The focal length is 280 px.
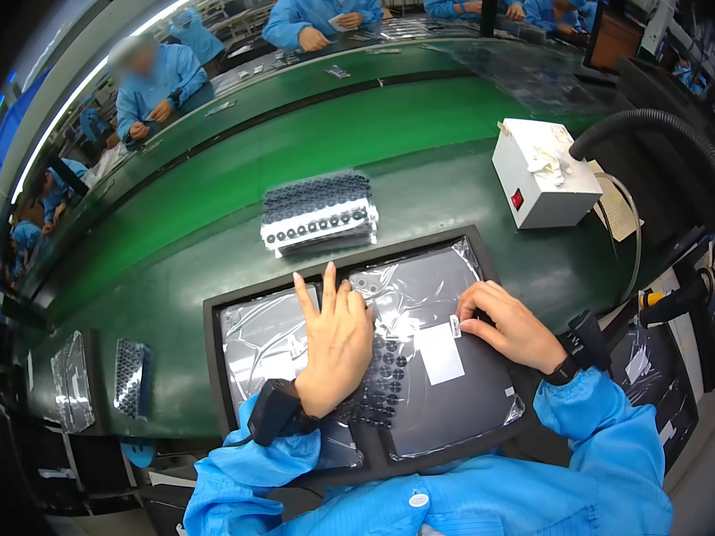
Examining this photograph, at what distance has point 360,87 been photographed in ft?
2.004

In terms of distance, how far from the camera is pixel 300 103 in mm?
622

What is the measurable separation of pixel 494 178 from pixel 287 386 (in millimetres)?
448

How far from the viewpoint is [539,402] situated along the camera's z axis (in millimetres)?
253

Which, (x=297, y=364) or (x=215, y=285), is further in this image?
(x=215, y=285)

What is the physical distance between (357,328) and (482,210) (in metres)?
0.282

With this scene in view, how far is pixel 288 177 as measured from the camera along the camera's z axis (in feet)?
1.705

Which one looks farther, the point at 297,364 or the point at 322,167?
the point at 322,167

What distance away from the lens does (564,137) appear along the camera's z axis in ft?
1.041

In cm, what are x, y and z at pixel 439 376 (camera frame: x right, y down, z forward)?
(9.9, 13.4, 30.9)

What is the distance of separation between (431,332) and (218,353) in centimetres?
30.5

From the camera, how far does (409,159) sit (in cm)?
47.2

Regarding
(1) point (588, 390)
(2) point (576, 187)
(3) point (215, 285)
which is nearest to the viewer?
(1) point (588, 390)

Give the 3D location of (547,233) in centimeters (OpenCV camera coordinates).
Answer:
(31.2, -5.9, 37.4)

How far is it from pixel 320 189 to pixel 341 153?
15.0cm

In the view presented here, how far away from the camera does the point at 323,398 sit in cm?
25.6

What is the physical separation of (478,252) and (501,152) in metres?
0.198

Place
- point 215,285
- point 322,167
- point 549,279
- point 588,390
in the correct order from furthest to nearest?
point 322,167, point 215,285, point 549,279, point 588,390

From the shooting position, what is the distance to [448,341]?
0.324 metres

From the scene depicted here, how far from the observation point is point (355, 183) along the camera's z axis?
15.97 inches

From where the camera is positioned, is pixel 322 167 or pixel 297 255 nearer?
pixel 297 255

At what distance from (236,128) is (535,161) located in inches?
28.13

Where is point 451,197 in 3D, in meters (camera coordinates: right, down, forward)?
(0.154, -0.118, 0.426)
